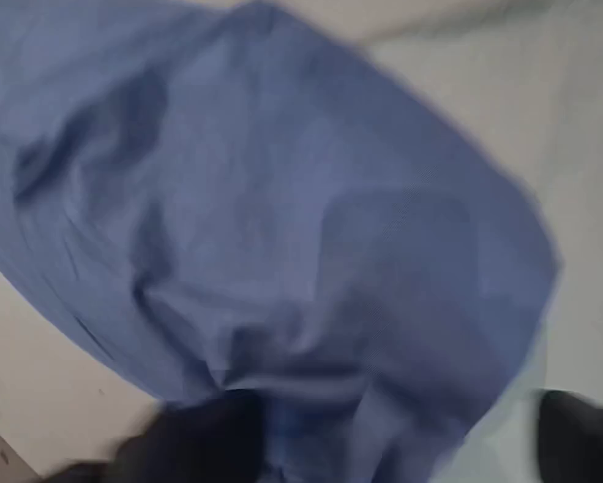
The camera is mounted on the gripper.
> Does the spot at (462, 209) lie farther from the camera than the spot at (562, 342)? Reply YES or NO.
YES
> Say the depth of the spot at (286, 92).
about 195 millimeters
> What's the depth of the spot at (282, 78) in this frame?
about 197 millimeters
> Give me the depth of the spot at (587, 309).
about 134 millimeters
